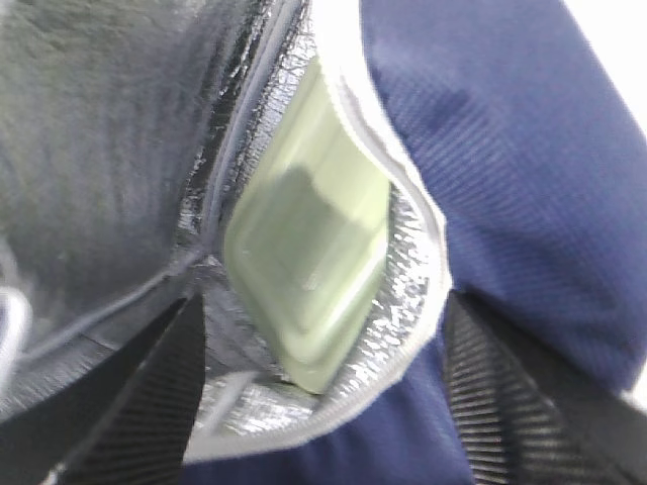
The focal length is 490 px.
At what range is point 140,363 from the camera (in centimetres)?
8.6

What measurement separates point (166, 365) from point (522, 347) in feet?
0.22

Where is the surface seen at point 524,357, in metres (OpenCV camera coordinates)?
(0.035, 0.023, 0.088)

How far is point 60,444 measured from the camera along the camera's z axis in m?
0.06

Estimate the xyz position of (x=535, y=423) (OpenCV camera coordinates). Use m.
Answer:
(0.032, 0.030, 0.076)

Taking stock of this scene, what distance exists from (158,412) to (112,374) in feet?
0.05

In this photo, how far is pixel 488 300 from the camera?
106 mm

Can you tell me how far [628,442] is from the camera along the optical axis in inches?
2.51

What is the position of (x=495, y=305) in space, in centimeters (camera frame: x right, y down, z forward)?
(3.6, 1.7, 10.4)

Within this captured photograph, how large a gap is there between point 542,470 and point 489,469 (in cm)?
2.4

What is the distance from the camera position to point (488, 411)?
3.74 inches

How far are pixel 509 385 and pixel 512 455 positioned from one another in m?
0.01

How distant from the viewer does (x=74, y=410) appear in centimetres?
7.3

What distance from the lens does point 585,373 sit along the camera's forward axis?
0.08 meters

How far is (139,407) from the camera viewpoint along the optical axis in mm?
84

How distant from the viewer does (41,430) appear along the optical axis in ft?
0.22
